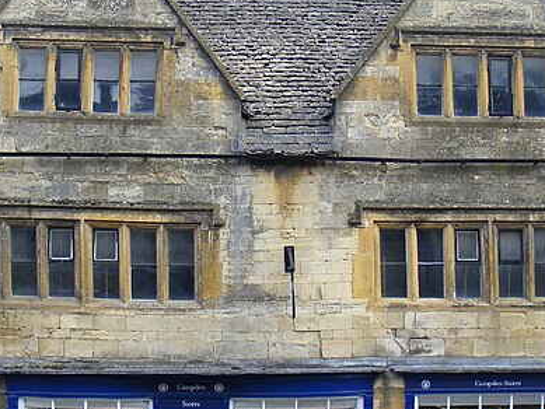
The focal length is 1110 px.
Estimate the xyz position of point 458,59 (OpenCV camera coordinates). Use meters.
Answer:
(2.99, -2.33, 17.92)

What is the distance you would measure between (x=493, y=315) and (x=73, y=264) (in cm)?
663

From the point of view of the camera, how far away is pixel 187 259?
57.2 ft

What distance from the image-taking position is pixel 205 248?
17282 mm

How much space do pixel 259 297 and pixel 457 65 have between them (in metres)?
4.91

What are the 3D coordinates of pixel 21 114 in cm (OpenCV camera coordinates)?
(-386, -139, 1725)

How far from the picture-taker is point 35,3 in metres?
17.5

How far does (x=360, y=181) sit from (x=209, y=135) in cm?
247

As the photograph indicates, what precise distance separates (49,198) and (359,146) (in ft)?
15.9

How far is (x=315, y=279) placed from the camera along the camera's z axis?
17.2m

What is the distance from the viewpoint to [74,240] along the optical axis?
17.2 m

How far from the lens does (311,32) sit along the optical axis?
19.7 m

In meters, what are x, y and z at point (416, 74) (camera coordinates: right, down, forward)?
(2.30, -2.07, 17.81)

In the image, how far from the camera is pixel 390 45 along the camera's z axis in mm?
17642

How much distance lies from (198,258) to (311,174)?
2.20 metres

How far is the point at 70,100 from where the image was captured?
17.5 m

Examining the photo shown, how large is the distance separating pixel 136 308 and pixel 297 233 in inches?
108

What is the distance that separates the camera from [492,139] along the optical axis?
17.7 metres
